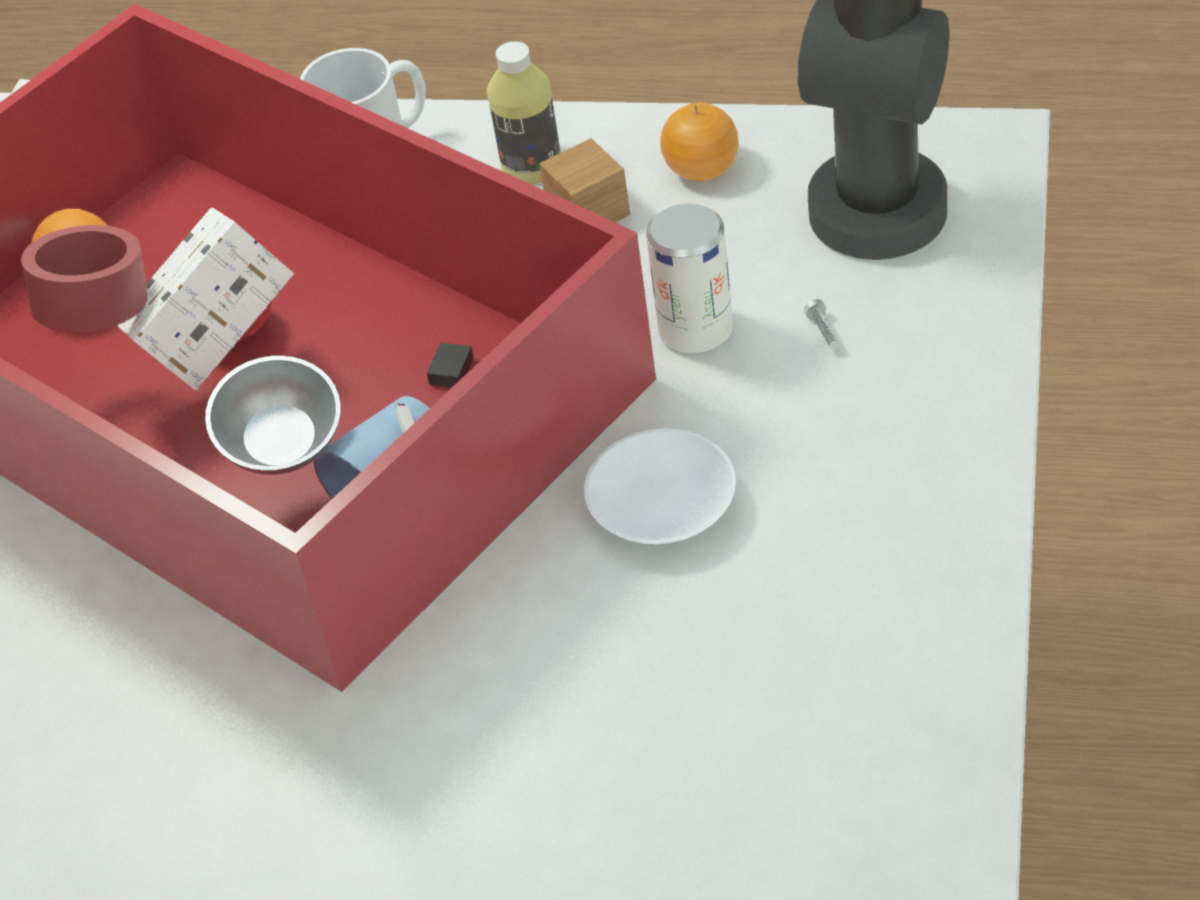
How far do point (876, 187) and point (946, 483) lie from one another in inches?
11.85

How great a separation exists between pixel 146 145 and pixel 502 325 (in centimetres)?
43.4

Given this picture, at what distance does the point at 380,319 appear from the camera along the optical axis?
78.73 inches

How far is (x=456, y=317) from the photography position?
199.1 cm

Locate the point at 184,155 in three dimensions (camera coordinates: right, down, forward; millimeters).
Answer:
(-408, -289, 2188)

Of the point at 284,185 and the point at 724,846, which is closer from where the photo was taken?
the point at 724,846

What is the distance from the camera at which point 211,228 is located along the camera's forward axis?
6.173 feet

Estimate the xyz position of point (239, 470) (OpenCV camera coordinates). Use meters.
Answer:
(-0.307, 0.017, 1.893)

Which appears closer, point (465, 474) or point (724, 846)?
point (724, 846)

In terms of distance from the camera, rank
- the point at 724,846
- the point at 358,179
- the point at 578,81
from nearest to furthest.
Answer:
1. the point at 724,846
2. the point at 358,179
3. the point at 578,81

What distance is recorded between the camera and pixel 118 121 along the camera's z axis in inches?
83.06

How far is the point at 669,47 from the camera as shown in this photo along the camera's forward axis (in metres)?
3.415

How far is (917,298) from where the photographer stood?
1.947m

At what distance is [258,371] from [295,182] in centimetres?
32.0

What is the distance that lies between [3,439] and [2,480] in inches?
2.89

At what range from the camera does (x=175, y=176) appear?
2.168m

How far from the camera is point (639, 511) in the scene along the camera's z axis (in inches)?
71.31
